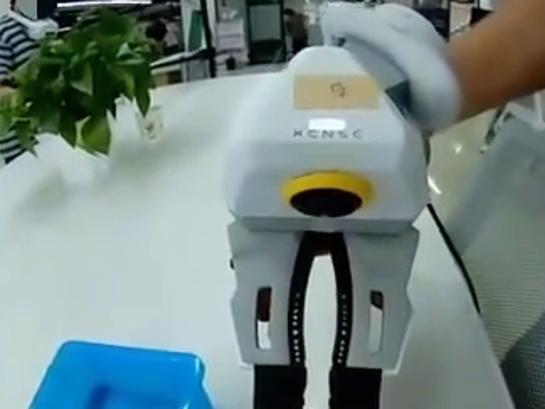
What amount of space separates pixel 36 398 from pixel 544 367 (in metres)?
0.401

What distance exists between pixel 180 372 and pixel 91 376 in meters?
0.088

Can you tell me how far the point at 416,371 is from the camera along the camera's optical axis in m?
0.236

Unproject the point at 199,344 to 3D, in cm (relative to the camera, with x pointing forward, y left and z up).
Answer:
(28.4, 6.5, -11.7)

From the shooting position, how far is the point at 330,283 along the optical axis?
1.108 ft

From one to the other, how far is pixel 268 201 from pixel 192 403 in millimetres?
146

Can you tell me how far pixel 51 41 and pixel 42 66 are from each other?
10.5cm

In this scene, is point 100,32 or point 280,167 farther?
point 100,32

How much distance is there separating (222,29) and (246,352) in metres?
6.733

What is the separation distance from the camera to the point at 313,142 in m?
0.096

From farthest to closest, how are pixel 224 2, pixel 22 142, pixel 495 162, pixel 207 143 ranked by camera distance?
pixel 224 2 > pixel 207 143 > pixel 22 142 > pixel 495 162

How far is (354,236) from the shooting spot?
0.151 metres

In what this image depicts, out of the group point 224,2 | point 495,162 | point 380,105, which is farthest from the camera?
point 224,2

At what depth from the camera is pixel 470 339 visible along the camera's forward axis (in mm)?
255

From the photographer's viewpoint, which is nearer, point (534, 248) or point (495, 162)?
point (534, 248)

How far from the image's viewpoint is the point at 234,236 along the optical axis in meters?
0.157

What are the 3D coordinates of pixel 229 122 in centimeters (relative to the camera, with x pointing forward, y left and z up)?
(91.9, 11.4, 21.9)

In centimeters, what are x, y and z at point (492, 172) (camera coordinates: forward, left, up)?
(35.0, -24.6, 4.5)

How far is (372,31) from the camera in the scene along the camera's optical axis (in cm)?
10.6

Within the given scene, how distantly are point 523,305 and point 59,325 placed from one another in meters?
0.482

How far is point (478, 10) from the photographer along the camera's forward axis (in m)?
4.161

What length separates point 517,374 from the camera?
244 mm
